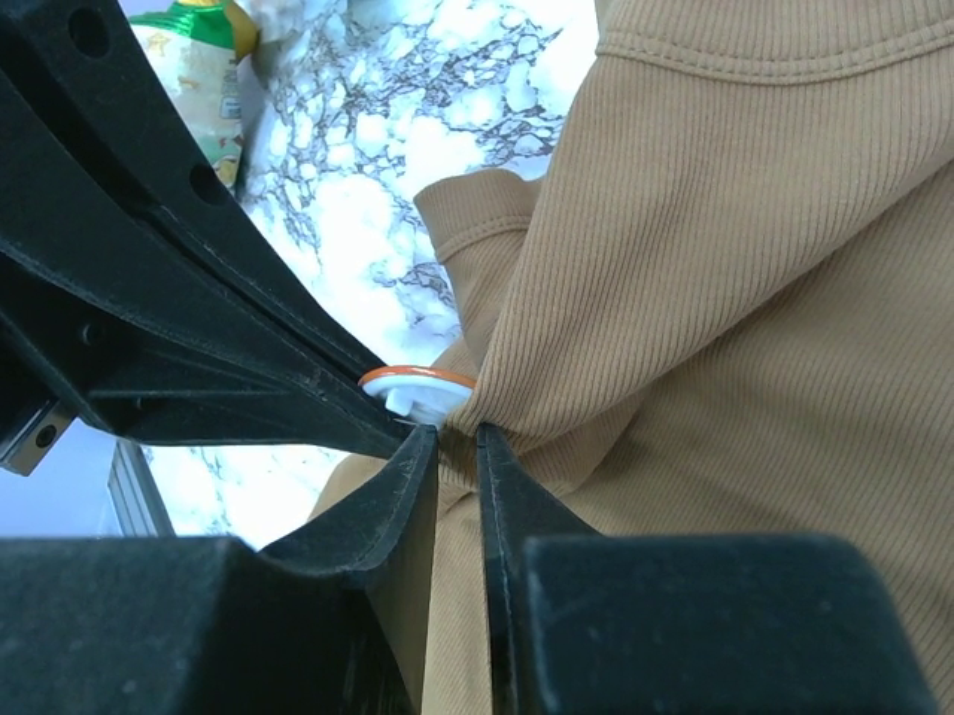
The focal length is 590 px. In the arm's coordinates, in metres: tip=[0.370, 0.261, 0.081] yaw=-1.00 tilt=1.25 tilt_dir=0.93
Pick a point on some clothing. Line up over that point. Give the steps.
Clothing: pixel (674, 271)
Where the gripper would land: (458, 438)
Error right in the image ≈ 0.048 m
Error up in the image ≈ 0.038 m
Image right, in the arm's axes = (cos(yaw), sin(yaw)) = (cos(-1.00), sin(-1.00)) = (0.540, -0.841)
Image up, in the arm's axes = (-sin(yaw), cos(yaw)) = (0.841, 0.540)
Move = error right · image right + error up · image up = 0.048 · (0.540, -0.841) + 0.038 · (0.841, 0.540) = (0.058, -0.020) m
Target = tip + move = (0.370, 0.261) + (0.058, -0.020) = (0.428, 0.241) m
Distance to move = √(0.058² + (-0.020)²) = 0.061 m
Lined up to begin with (within 0.02 m)? 0.061 ≥ 0.02, so no
